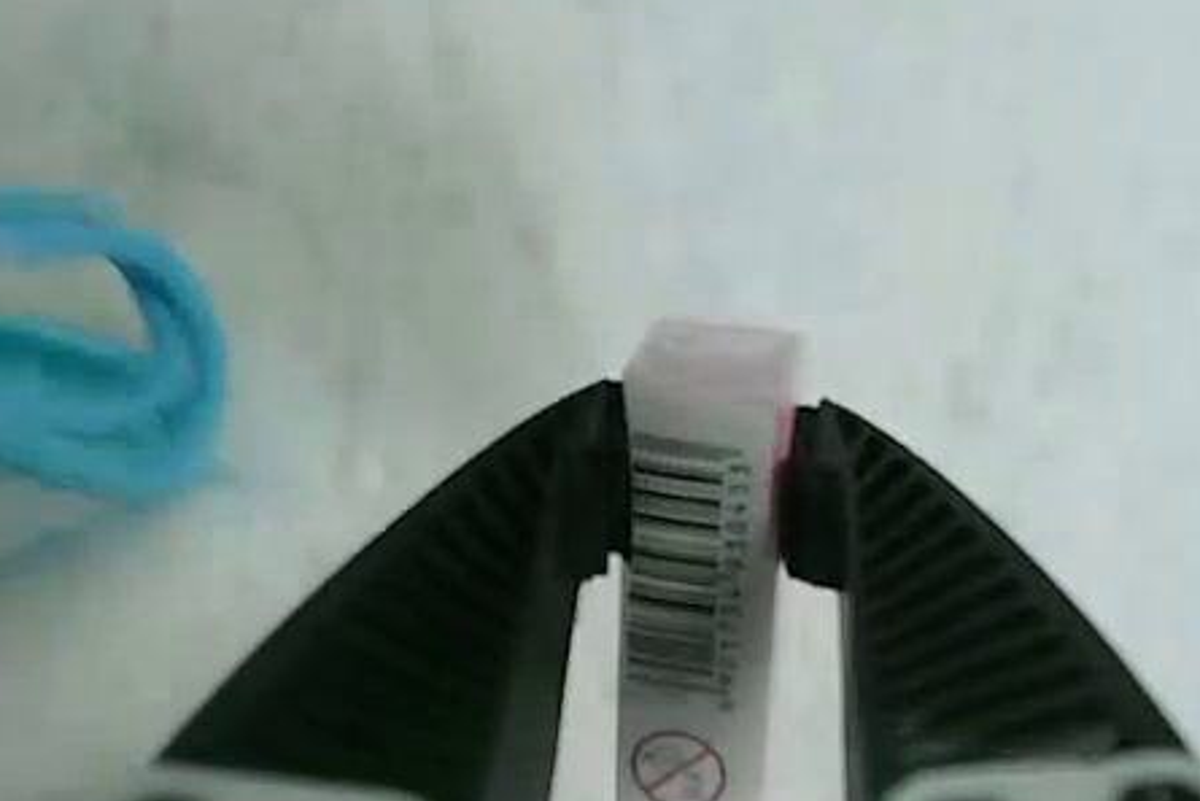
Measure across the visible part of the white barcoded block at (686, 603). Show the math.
Actual span: about 1.7 cm
Endpoints: (622, 598), (775, 610)
Apparent span = sqrt((775 - 622)^2 + (610 - 598)^2) = 153 px
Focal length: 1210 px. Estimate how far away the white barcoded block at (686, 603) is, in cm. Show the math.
Depth = focal length * actual span / apparent span = 1210 * 1.7 / 153 = 13.4 cm
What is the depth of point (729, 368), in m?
0.127
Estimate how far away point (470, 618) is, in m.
0.099
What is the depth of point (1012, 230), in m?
0.225
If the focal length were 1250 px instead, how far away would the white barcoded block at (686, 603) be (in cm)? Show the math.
Depth = focal length * actual span / apparent span = 1250 * 1.7 / 153 = 13.9 cm
